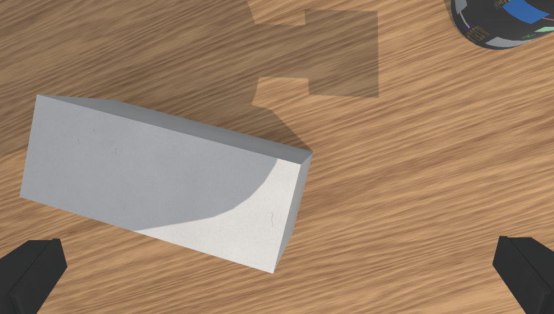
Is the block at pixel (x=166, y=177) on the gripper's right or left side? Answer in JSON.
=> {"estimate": "left"}
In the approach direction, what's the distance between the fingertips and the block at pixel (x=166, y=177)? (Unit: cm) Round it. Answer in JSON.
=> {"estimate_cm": 10}
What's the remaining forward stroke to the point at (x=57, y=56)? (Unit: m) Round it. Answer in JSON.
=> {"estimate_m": 0.20}
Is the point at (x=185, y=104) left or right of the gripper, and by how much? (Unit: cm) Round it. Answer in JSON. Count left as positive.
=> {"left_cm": 6}
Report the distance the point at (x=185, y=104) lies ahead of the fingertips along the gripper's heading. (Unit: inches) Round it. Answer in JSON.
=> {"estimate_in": 7}
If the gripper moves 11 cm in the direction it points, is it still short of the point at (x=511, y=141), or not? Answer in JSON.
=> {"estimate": true}
